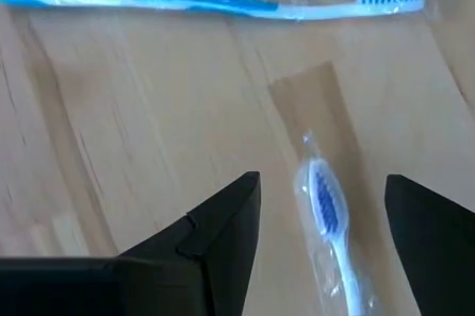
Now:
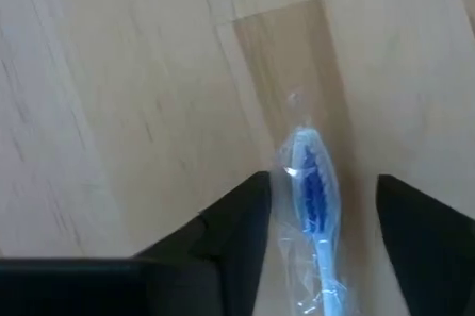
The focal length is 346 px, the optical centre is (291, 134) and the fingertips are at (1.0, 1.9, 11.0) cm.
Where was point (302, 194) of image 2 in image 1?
[317, 205]
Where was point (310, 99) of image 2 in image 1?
[324, 136]
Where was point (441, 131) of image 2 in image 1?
[432, 152]
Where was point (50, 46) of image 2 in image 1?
[149, 113]
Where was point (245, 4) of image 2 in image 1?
[274, 73]
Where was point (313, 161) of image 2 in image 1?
[322, 182]
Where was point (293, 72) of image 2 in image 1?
[314, 117]
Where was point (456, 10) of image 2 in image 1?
[436, 60]
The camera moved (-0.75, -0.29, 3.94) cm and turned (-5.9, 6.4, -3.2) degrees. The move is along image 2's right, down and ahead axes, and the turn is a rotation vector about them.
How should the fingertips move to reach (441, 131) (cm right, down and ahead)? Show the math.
Match in image 1: (432, 152)
Lens distortion: small
Without the rotation = (432, 152) rotated by (5.9, -6.4, 3.2) degrees = (388, 123)
Shift in x = 388 - 441 = -53 px
Pixels from centre = 388 - 291 = 97 px
Depth = (focal length · move right - pixels from centre · move ahead) / shift = (346 · (-0.75) - 97 · 3.94) / (-53) = (-259.5 - 382.18) / (-53) = -641.68 / (-53) = 12.1 cm
Right of the camera = (x - centre x) · depth / focal length = (441 - 291) · 12.1 / 346 = 5.2 cm
Down from the camera = (y - centre y) · depth / focal length = (131 - 134) · 12.1 / 346 = -0.1 cm
Offset = (right, down, depth) - fingertips = (5.2, -0.1, 12.1) - (1.0, 1.9, 11.0) = (4.2, -2.0, 1.1) cm
Between the fingers? no
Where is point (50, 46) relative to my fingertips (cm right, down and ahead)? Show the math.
Match in image 1: (149, 113)
Lens distortion: small
Without the rotation = (149, 113) rotated by (5.9, -6.4, 3.2) degrees = (102, 65)
Shift in x = 102 - 50 = 52 px
Pixels from centre = 102 - 291 = -189 px
Depth = (focal length · move right - pixels from centre · move ahead) / shift = (346 · (-0.75) - (-189) · 3.94) / 52 = (-259.5 - (-744.66)) / 52 = 485.16 / 52 = 9.3 cm
Right of the camera = (x - centre x) · depth / focal length = (50 - 291) · 9.3 / 346 = -6.5 cm
Down from the camera = (y - centre y) · depth / focal length = (46 - 134) · 9.3 / 346 = -2.4 cm
Offset = (right, down, depth) - fingertips = (-6.5, -2.4, 9.3) - (1.0, 1.9, 11.0) = (-7.5, -4.3, -1.7) cm
Between the fingers? no
